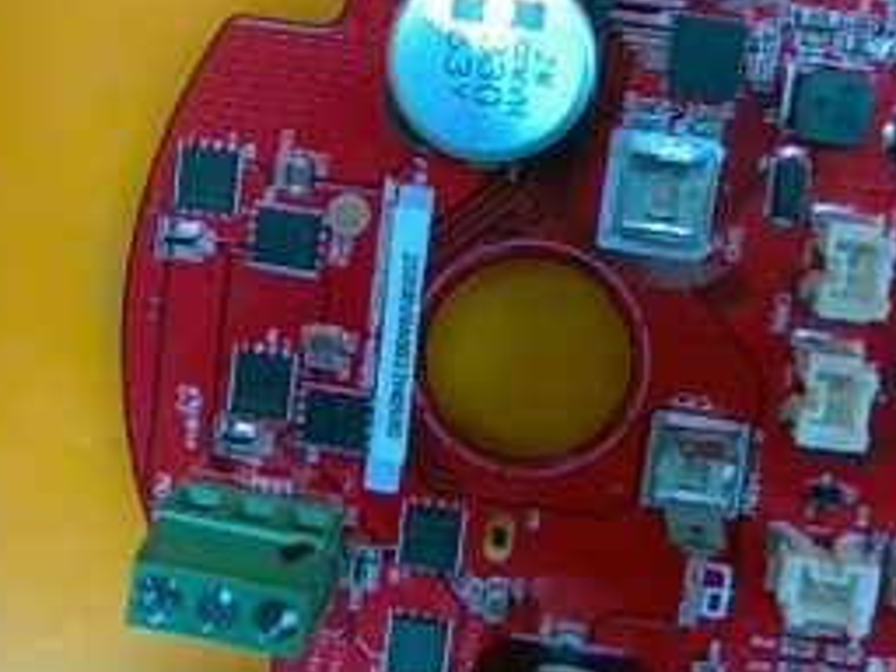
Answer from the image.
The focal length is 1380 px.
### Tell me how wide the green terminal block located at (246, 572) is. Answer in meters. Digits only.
0.016

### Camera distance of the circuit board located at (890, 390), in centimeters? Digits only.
11.9

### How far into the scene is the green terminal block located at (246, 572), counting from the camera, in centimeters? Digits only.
11.3

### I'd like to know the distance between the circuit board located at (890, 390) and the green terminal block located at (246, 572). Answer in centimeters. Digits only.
5.7

